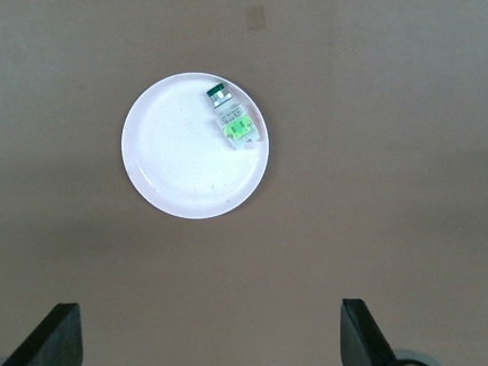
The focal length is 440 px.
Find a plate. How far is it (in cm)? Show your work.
Pixel: (182, 161)
Opposite edges: (122, 146), (268, 146)
Size in the image = 268 − 122 = 146 px
True size ≈ 18.5 cm
Depth = focal length × true size ÷ size in the image = 440 × 18.5 ÷ 146 = 55.8 cm
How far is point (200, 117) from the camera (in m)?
0.56
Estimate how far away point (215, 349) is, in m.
0.60
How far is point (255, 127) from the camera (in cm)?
54.3
